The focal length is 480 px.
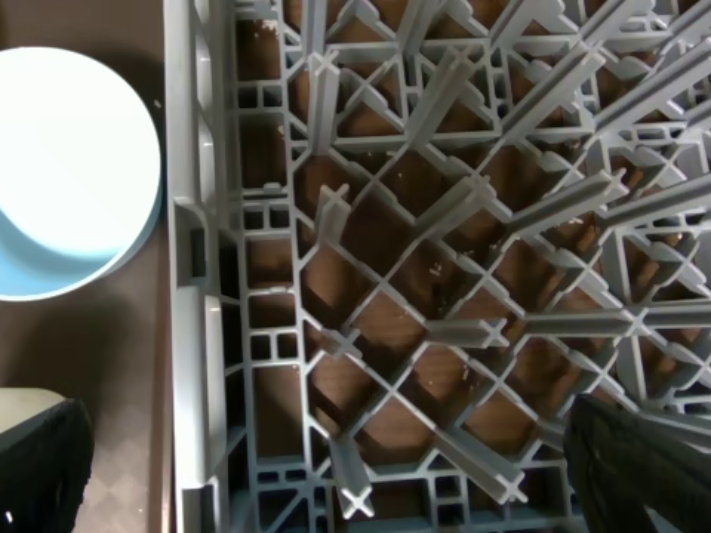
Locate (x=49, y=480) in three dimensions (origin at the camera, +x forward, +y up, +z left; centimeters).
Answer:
(7.9, -3.7, 5.3)

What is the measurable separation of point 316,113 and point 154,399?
165 millimetres

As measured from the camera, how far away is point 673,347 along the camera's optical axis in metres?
0.268

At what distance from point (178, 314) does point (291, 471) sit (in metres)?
0.125

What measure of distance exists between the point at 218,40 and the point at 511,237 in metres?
0.181

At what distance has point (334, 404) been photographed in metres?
0.258

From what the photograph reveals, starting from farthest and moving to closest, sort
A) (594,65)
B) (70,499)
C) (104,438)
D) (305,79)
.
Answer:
1. (305,79)
2. (104,438)
3. (594,65)
4. (70,499)

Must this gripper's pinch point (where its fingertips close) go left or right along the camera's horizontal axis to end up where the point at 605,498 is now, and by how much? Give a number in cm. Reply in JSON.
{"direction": "right", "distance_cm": 5.1}

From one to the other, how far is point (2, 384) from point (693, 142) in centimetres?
40.5

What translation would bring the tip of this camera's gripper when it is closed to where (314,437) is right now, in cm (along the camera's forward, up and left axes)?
(15.3, -5.4, 1.4)

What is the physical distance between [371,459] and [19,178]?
9.62 inches

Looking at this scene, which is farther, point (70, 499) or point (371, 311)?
point (371, 311)

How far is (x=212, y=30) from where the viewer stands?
8.34 inches

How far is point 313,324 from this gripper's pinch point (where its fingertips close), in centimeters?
15.8

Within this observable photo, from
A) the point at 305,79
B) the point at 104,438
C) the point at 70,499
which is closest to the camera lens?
the point at 70,499

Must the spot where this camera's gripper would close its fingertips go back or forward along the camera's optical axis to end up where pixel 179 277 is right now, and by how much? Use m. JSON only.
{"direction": "forward", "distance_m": 0.068}

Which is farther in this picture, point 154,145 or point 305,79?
point 305,79

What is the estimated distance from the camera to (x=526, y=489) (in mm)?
259

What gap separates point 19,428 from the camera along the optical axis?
7.5cm

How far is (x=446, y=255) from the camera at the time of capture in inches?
10.63

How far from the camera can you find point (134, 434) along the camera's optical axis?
0.239 meters

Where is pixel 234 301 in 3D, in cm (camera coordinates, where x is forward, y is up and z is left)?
(24.4, -1.8, 6.2)

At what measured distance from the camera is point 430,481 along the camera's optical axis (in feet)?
0.819

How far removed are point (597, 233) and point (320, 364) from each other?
173 millimetres

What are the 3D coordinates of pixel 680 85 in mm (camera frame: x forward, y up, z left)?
(234, 85, -151)

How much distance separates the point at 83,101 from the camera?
9.39 inches

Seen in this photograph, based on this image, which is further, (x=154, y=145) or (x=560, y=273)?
(x=560, y=273)
